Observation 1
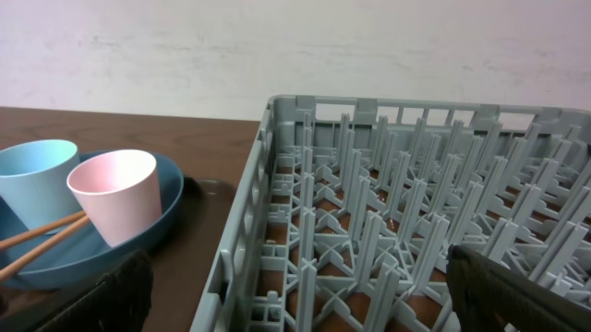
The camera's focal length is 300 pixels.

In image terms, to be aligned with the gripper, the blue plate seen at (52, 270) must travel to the right.
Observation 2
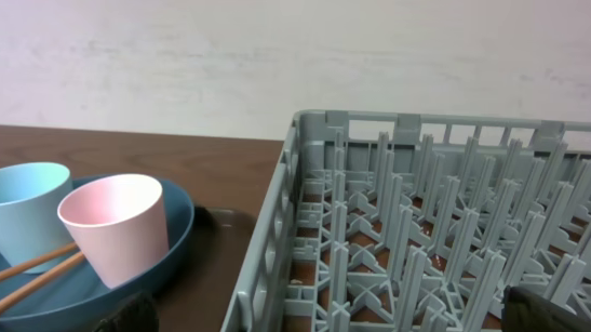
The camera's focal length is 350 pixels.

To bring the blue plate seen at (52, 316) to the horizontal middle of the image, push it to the right.
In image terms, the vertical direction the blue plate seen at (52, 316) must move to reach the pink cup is up.
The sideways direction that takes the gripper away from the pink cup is right.
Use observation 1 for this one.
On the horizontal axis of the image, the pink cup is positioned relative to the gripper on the left.
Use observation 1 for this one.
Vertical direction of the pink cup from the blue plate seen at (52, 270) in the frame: up
